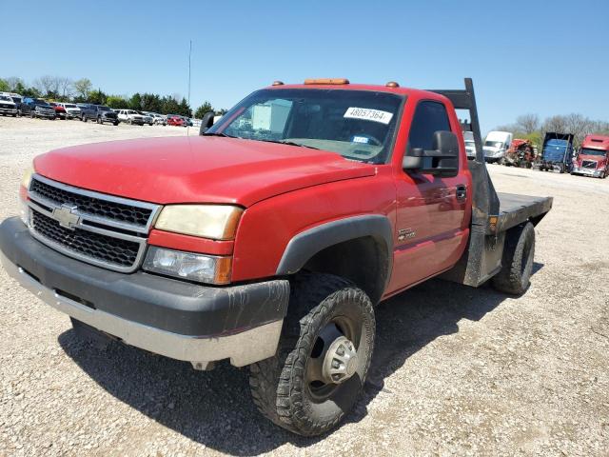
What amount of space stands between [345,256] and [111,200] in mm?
1438

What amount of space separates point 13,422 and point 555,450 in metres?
2.98

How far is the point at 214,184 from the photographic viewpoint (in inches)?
85.4

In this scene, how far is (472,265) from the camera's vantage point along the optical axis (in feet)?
14.1

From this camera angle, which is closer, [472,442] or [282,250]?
[282,250]

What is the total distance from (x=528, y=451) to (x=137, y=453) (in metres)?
2.13

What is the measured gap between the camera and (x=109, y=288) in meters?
2.12

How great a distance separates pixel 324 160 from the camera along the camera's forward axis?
288 centimetres

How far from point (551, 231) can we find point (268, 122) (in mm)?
8309

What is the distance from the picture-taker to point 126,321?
6.86 feet

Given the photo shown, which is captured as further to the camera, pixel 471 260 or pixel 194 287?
pixel 471 260

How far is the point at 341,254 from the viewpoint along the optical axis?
3.02m

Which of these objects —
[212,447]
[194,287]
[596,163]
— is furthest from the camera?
[596,163]

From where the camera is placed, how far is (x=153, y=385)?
3039 millimetres

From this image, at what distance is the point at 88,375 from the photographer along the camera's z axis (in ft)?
10.1

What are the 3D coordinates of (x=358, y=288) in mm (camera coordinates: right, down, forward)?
(308, 341, 2785)

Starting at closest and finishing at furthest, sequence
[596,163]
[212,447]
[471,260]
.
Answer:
[212,447] < [471,260] < [596,163]

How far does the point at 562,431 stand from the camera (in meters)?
2.96

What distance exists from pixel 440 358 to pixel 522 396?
65cm

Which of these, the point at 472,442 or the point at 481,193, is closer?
the point at 472,442

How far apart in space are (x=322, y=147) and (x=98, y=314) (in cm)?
179

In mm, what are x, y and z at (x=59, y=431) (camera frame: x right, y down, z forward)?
(-1278, 1060, 2535)

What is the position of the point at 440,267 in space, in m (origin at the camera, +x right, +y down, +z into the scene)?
(1.10, 0.31, 3.94)
